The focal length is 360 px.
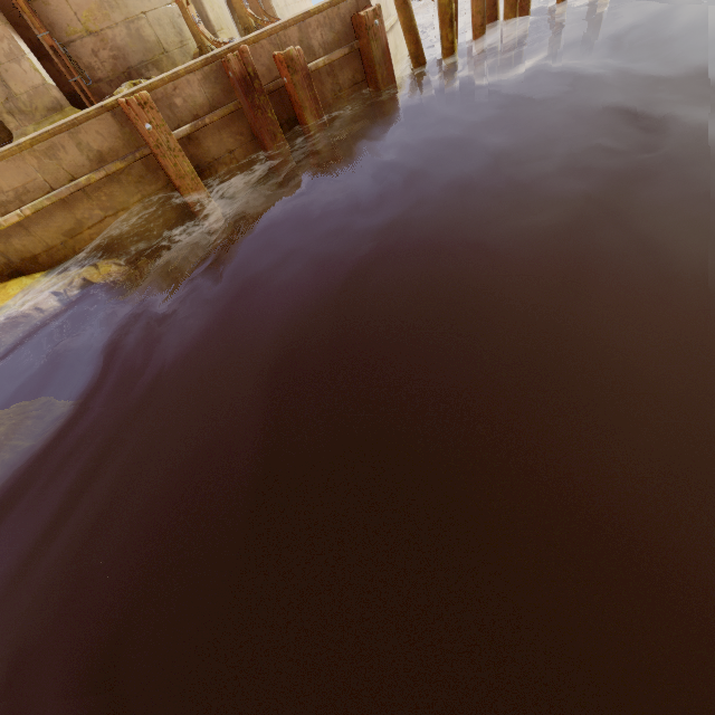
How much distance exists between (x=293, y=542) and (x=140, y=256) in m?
6.05

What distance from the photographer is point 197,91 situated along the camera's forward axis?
19.1ft

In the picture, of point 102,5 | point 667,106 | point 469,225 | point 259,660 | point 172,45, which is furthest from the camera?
point 172,45

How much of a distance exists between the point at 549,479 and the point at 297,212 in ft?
19.8

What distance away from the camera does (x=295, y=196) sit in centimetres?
701

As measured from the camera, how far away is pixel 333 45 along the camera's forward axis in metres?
6.57

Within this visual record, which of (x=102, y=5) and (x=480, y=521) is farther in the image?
(x=102, y=5)

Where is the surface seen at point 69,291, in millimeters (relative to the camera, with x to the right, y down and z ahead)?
(-4514, -1043, 5609)

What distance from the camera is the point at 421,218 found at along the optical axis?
4910 millimetres

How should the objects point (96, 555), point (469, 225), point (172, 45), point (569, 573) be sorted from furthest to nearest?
point (172, 45) > point (469, 225) > point (96, 555) > point (569, 573)

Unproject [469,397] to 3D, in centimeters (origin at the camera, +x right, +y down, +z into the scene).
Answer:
(85, 30, 271)

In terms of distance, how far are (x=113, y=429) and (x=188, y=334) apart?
59.9 inches

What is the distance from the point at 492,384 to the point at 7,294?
699 centimetres

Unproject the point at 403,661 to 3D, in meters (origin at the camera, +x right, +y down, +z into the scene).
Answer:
(0.23, 1.52, 1.79)

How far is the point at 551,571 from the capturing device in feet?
6.05

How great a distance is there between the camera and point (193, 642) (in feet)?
7.07

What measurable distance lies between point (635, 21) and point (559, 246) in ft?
29.1

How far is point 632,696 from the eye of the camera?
1.48 metres

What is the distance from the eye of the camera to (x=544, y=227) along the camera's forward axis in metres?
3.88

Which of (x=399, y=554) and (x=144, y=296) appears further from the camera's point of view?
(x=144, y=296)

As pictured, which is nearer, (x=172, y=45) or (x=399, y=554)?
(x=399, y=554)

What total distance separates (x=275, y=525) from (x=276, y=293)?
3095 mm

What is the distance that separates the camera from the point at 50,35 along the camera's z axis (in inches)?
251
